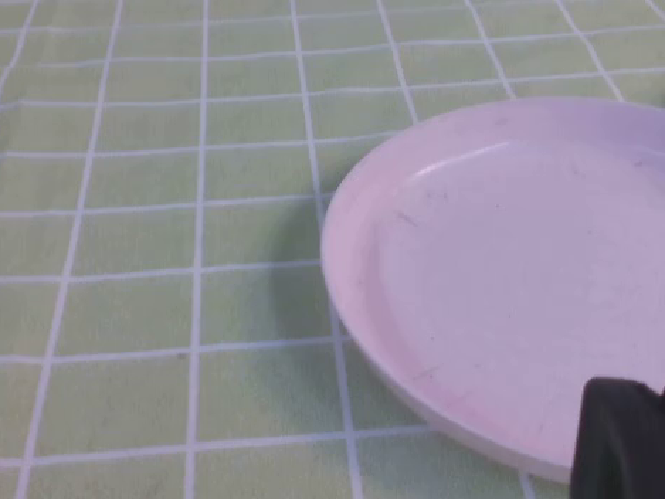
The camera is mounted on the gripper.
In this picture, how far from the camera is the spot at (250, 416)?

Estimated at 0.265 meters.

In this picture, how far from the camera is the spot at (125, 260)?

Estimated at 0.321 meters.

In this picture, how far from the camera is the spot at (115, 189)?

Estimated at 0.354 meters.

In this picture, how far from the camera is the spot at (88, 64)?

Estimated at 0.431 meters.

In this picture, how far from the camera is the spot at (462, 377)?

Estimated at 0.272 meters.

